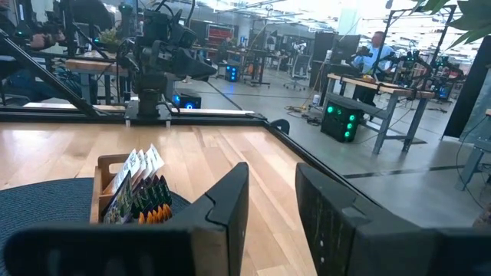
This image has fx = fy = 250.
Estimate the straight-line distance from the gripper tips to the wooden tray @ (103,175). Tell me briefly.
That's about 34.2cm.
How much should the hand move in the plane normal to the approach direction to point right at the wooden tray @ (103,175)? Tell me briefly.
It's 22.1cm to the left and 12.7cm down.
